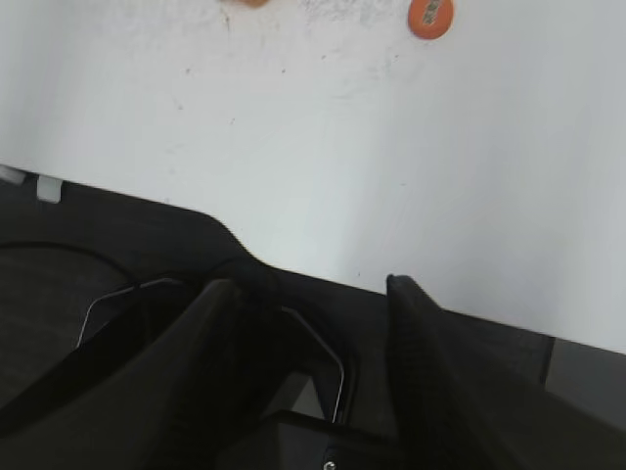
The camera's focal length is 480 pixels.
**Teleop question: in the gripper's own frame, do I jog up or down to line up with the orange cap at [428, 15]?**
Up.

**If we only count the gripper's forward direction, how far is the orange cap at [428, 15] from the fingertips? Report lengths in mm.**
227 mm.

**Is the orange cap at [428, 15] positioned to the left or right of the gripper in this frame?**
Right.

